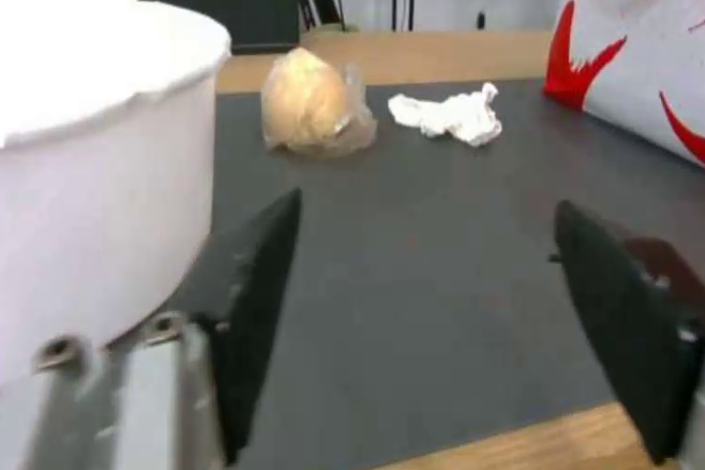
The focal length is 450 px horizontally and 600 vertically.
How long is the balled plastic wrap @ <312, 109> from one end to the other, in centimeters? 9.5
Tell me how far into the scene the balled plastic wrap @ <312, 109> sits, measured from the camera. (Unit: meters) 0.374
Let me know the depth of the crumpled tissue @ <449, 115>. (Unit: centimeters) 41.9
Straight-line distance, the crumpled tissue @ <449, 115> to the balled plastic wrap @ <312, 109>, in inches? 5.0
